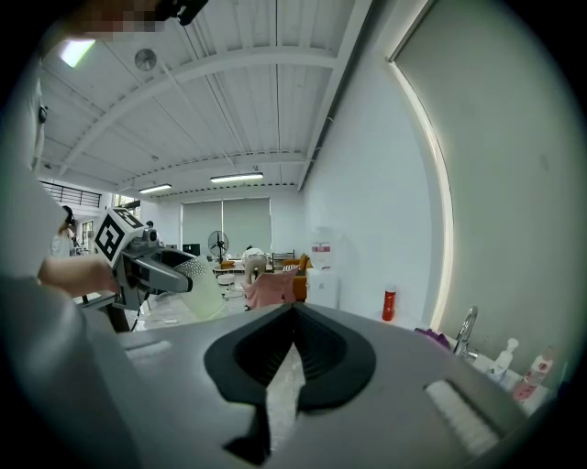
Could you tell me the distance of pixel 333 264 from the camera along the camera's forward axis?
152.8cm

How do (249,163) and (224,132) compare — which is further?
(249,163)

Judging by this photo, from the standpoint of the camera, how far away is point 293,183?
4.393 metres

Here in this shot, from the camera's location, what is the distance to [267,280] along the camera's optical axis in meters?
1.551

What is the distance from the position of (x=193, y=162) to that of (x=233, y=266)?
288.3 cm

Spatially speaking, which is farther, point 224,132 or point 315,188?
point 315,188

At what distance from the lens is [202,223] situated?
13.580 ft

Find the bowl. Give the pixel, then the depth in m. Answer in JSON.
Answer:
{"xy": [208, 296], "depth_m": 0.189}

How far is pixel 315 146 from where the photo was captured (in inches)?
83.03

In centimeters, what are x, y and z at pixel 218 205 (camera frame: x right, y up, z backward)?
(-247.5, 97.8, -419.4)

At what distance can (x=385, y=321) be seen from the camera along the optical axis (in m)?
0.612

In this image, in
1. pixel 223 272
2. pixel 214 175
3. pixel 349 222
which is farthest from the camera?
pixel 223 272

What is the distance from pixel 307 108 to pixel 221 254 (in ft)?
14.110

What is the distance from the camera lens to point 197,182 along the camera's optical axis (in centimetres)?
357.4

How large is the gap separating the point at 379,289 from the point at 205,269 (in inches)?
40.68

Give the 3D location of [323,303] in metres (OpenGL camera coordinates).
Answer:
(0.324, -0.764, -1.447)

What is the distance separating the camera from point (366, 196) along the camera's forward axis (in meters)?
1.014

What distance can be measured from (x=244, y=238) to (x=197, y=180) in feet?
7.440
